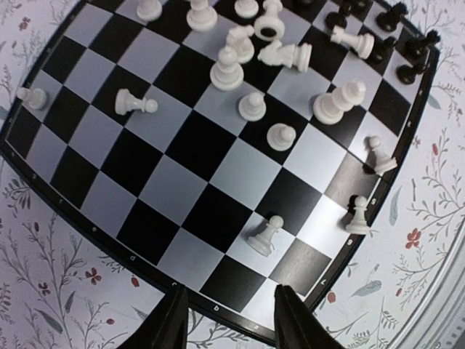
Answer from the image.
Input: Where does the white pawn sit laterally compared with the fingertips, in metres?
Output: The horizontal offset in the image from the tool tip to the white pawn is 0.019 metres to the right.
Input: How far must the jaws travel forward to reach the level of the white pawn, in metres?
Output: Depth-wise, along the approach, the white pawn lies in front of the fingers by 0.051 metres.
